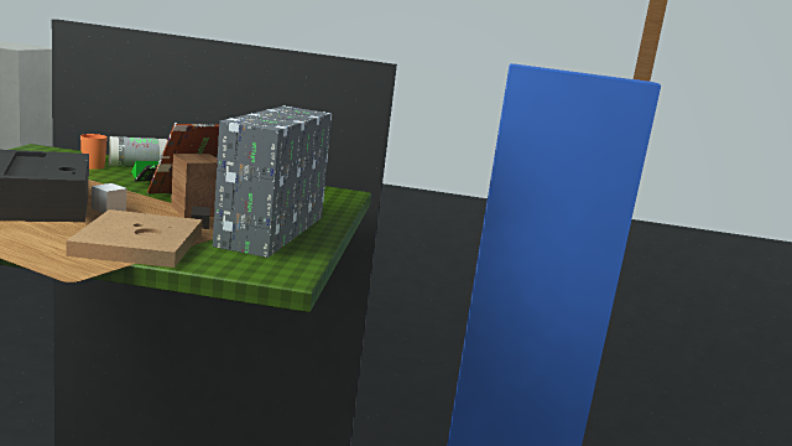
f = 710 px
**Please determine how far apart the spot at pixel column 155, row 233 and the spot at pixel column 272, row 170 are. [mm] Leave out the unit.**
197

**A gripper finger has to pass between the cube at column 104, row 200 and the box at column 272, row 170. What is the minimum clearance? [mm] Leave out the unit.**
197

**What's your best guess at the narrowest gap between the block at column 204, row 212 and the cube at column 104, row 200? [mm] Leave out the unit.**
109

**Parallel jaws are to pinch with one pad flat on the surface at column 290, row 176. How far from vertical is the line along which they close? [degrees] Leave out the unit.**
90

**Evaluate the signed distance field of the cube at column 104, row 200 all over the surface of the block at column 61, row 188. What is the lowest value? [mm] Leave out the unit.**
7

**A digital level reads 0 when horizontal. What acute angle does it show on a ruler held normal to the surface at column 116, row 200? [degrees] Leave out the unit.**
0

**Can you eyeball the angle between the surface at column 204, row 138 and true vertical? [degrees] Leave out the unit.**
43

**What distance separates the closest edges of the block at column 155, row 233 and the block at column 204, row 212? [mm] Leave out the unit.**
20

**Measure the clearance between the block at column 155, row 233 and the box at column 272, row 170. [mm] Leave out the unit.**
29

